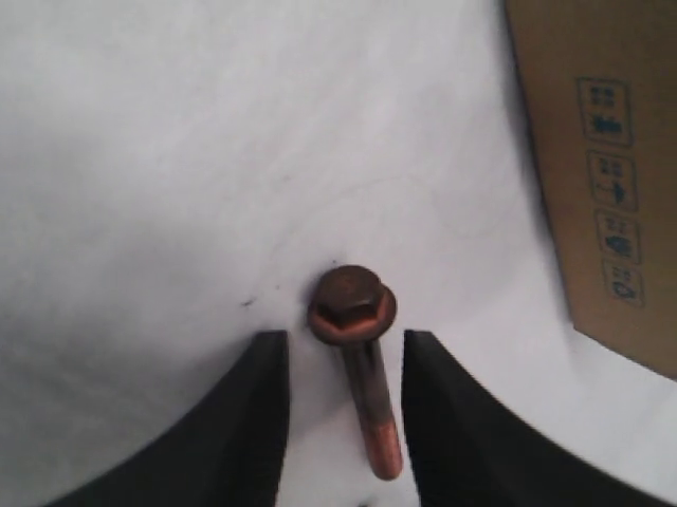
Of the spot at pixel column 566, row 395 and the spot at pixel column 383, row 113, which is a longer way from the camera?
spot at pixel column 566, row 395
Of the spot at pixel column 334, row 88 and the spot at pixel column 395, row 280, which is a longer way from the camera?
spot at pixel column 395, row 280
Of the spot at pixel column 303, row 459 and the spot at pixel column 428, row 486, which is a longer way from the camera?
spot at pixel column 303, row 459
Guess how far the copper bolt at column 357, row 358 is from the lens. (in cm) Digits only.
12.4
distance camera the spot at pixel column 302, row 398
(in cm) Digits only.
13.1
